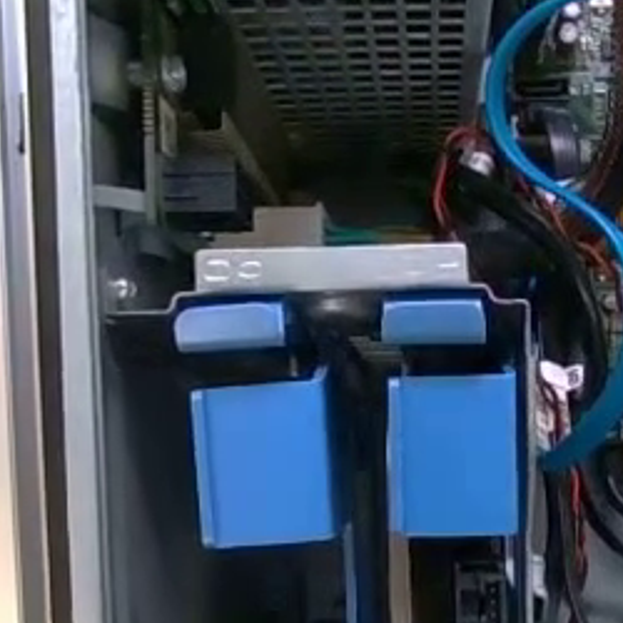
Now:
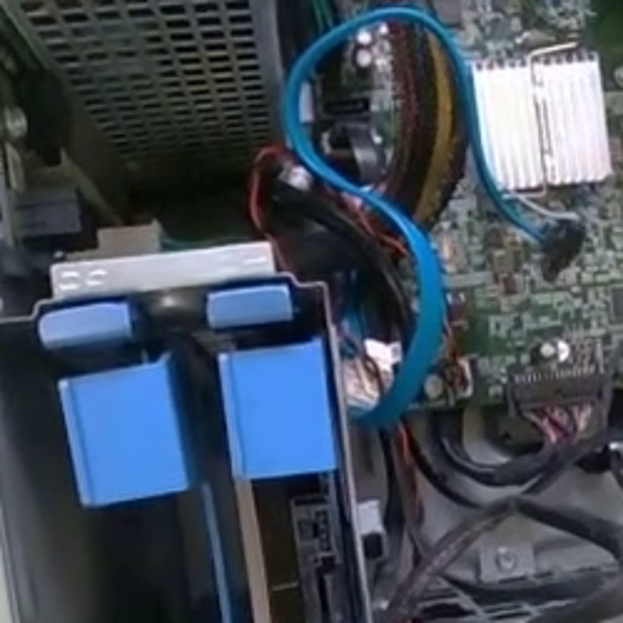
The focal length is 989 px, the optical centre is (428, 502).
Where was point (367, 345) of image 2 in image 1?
[543, 367]
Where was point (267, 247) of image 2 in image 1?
[462, 251]
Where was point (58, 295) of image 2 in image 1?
[202, 287]
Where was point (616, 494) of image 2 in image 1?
out of view
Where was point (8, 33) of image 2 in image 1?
out of view
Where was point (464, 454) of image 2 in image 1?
out of view
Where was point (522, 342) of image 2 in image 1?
out of view
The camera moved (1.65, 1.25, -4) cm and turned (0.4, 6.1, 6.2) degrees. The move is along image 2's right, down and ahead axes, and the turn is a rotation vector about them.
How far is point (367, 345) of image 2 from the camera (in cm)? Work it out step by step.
Match in image 1: (543, 367)
Lens distortion: small
Without the rotation = (543, 367) rotated by (-0.4, -6.1, -6.2) degrees = (423, 369)
Parallax in x = 423 - 367 = 56 px
Pixels from centre = 423 - 428 = -5 px
Depth = (focal length · move right - pixels from centre · move ahead) / parallax = (989 · 1.65 - (-5) · (-4)) / 56 = (1631.85 - 20) / 56 = 1611.85 / 56 = 28.8 cm
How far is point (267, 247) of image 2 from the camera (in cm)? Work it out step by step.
Match in image 1: (462, 251)
Lens distortion: small
Without the rotation = (462, 251) rotated by (-0.4, -6.1, -6.2) degrees = (330, 261)
Parallax in x = 330 - 267 = 63 px
Pixels from centre = 330 - 428 = -98 px
Depth = (focal length · move right - pixels from centre · move ahead) / parallax = (989 · 1.65 - (-98) · (-4)) / 63 = (1631.85 - 392) / 63 = 1239.85 / 63 = 19.7 cm
